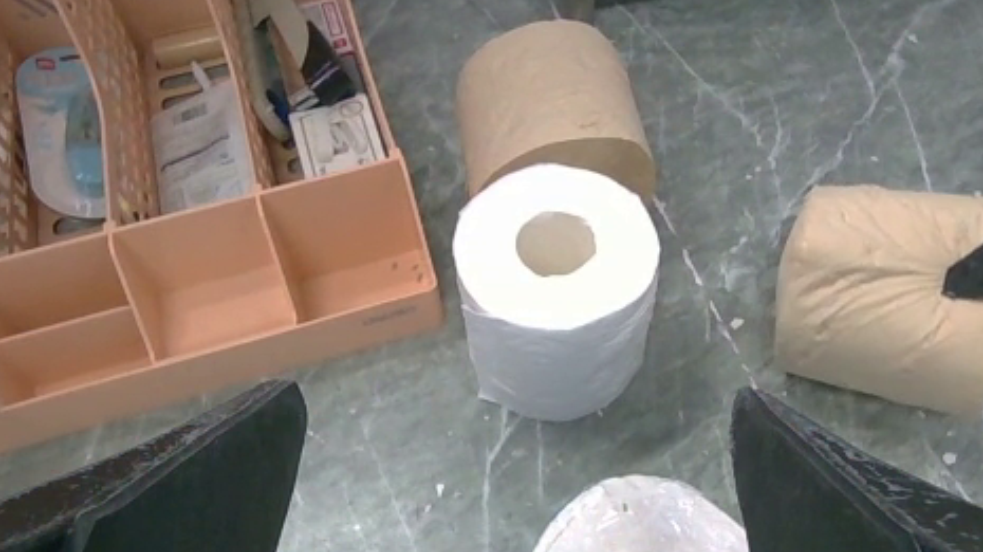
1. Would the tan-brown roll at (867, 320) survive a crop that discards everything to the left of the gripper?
yes
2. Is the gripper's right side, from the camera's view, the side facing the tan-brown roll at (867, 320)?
yes
